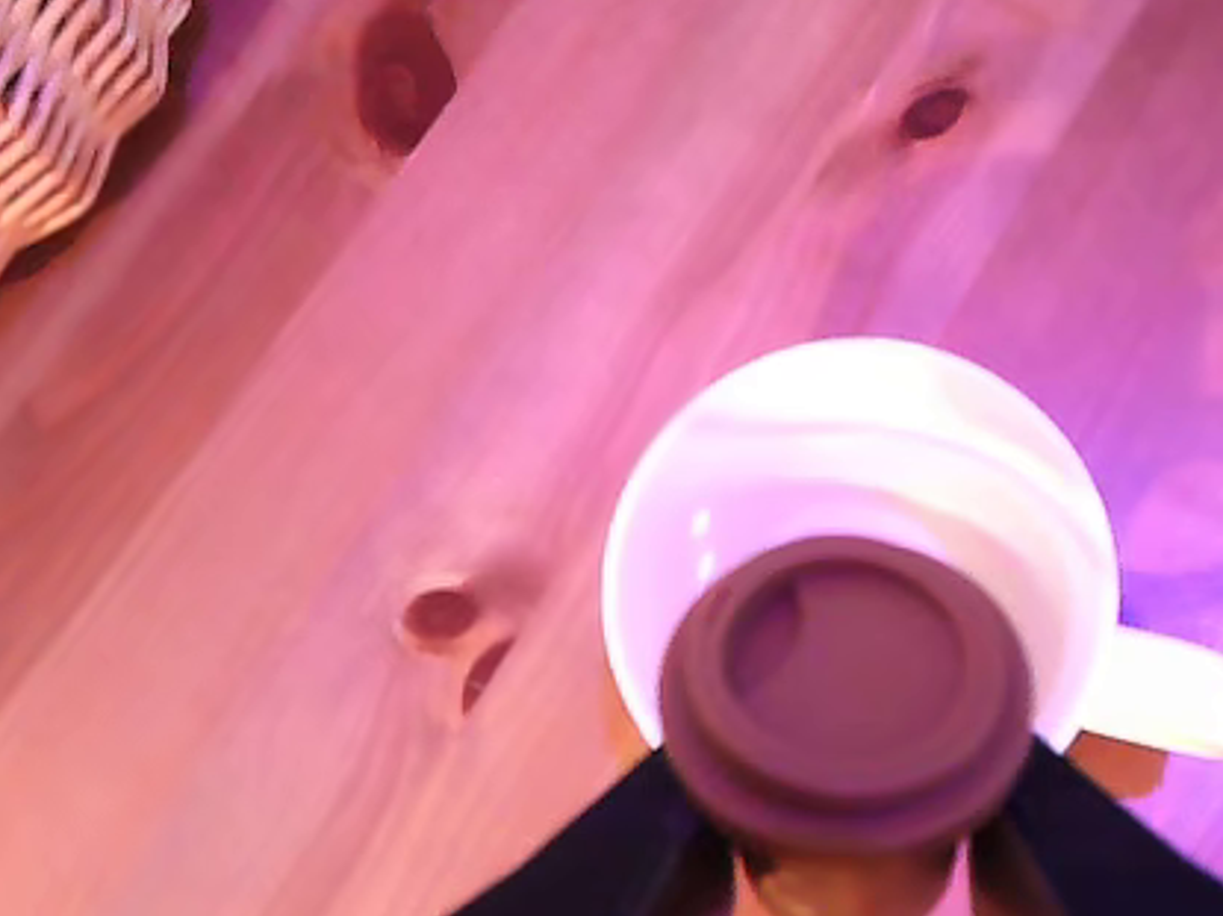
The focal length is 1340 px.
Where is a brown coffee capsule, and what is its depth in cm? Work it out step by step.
Position in the image: (850, 699)
Endpoints: (719, 823), (1003, 618)
Apparent size = √((1003 - 719)² + (823 - 618)²) = 350 px
True size ≈ 2.5 cm
Distance from the camera = focal length · true size / apparent size = 1340 · 2.5 / 350 = 9.6 cm
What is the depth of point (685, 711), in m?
0.10
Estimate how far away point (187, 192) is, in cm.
33.7
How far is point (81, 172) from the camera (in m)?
0.32
